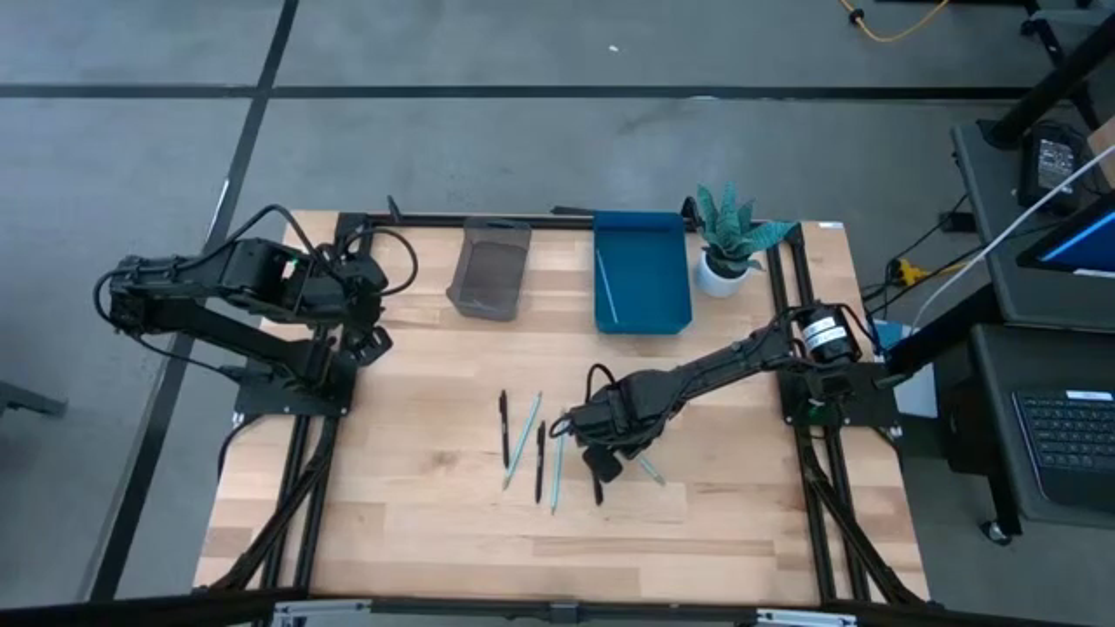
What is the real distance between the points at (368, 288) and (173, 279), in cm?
21.5
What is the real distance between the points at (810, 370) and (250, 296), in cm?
65.6
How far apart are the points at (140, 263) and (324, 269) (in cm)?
20.8
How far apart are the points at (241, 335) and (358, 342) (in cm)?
22.2
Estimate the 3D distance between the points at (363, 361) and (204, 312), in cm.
25.7
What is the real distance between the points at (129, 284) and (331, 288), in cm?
25.0
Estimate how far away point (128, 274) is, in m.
0.657
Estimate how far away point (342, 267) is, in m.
0.733
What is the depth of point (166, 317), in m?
0.746
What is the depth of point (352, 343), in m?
0.753
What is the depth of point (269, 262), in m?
0.610
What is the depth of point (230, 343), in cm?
81.8
